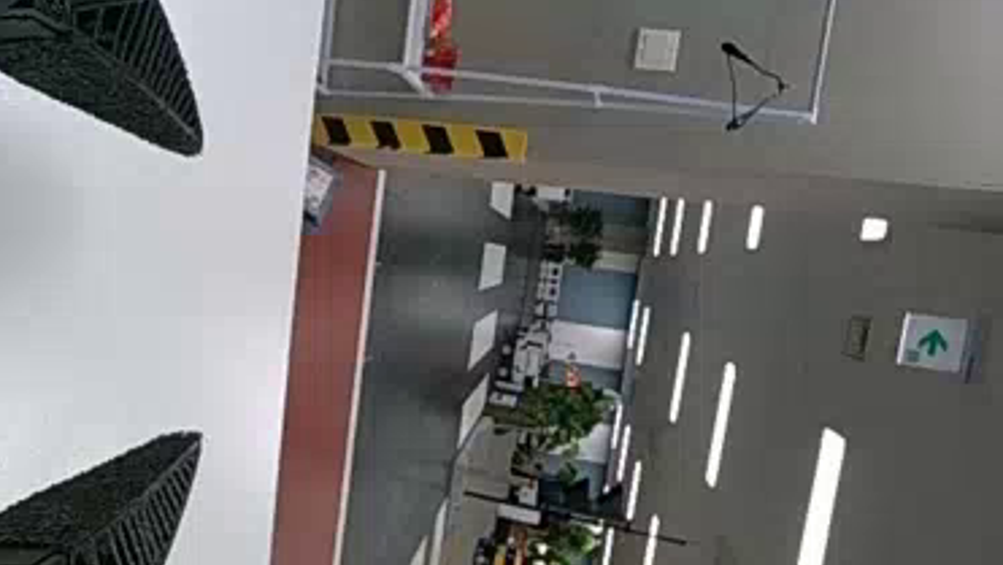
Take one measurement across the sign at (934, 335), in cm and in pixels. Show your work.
Real span ≈ 22.7 cm
Edges: (929, 369), (937, 316)
Span in the image = sqrt((937 - 929)^2 + (369 - 316)^2) = 54 px
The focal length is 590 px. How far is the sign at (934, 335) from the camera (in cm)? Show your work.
Distance = focal length * real span / span in the image = 590 * 22.7 / 54 = 248.0 cm
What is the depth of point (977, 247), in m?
2.493
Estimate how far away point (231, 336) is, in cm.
37.7
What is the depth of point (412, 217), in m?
3.767
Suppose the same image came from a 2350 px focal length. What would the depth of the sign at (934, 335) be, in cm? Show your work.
Distance = focal length * real span / span in the image = 2350 * 22.7 / 54 = 987.9 cm
